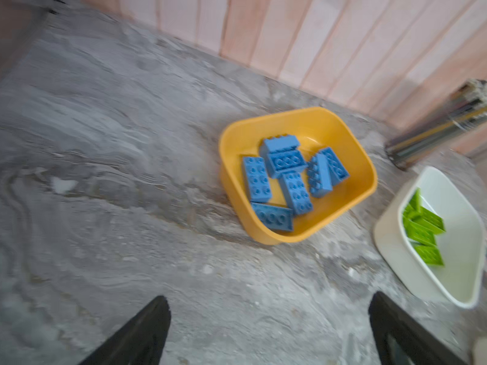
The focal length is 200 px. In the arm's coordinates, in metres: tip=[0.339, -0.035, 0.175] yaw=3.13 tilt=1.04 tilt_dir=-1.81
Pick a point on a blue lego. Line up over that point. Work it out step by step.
Blue lego: at (294, 190)
Where the gripper would land: (211, 314)
Gap right in the image ≈ 0.099 m
Gap up in the image ≈ 0.152 m
Image right, in the arm's axes = (cos(yaw), sin(yaw)) = (cos(3.13), sin(3.13)) = (-1.000, 0.012)
Image up, in the arm's axes = (-sin(yaw), cos(yaw)) = (-0.012, -1.000)
Move = gap right * image right + gap up * image up = 0.099 * (-1.000, 0.012) + 0.152 * (-0.012, -1.000) = (-0.101, -0.151) m
New position = tip + move = (0.339, -0.035) + (-0.101, -0.151) = (0.238, -0.186) m
Distance to move = sqrt((-0.101)^2 + (-0.151)^2) = 0.182 m
Lined up before the move (within 0.02 m)? 0.182 >= 0.02, so no
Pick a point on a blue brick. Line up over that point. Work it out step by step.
Blue brick: at (259, 193)
Where the gripper would land: (211, 314)
Gap right in the image ≈ 0.042 m
Gap up in the image ≈ 0.135 m
Image right, in the arm's axes = (cos(yaw), sin(yaw)) = (cos(3.13), sin(3.13)) = (-1.000, 0.012)
Image up, in the arm's axes = (-sin(yaw), cos(yaw)) = (-0.012, -1.000)
Move = gap right * image right + gap up * image up = 0.042 * (-1.000, 0.012) + 0.135 * (-0.012, -1.000) = (-0.044, -0.134) m
New position = tip + move = (0.339, -0.035) + (-0.044, -0.134) = (0.295, -0.169) m
Distance to move = sqrt((-0.044)^2 + (-0.134)^2) = 0.141 m
Lined up before the move (within 0.02 m)? 0.141 >= 0.02, so no
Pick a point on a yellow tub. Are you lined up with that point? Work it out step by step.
Yellow tub: at (316, 126)
Where the gripper would land: (211, 314)
Gap right in the image ≈ 0.148 m
Gap up in the image ≈ 0.284 m
Image right, in the arm's axes = (cos(yaw), sin(yaw)) = (cos(3.13), sin(3.13)) = (-1.000, 0.012)
Image up, in the arm's axes = (-sin(yaw), cos(yaw)) = (-0.012, -1.000)
Move = gap right * image right + gap up * image up = 0.148 * (-1.000, 0.012) + 0.284 * (-0.012, -1.000) = (-0.151, -0.282) m
New position = tip + move = (0.339, -0.035) + (-0.151, -0.282) = (0.188, -0.317) m
Distance to move = sqrt((-0.151)^2 + (-0.282)^2) = 0.320 m
Lined up (within 0.02 m)? 0.320 >= 0.02, so no
